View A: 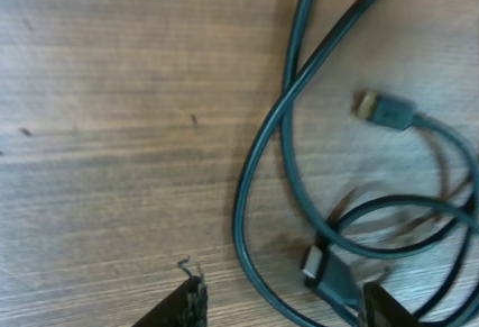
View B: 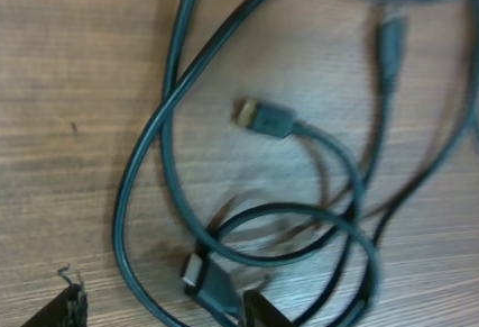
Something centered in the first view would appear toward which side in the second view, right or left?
left
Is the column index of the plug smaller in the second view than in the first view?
yes
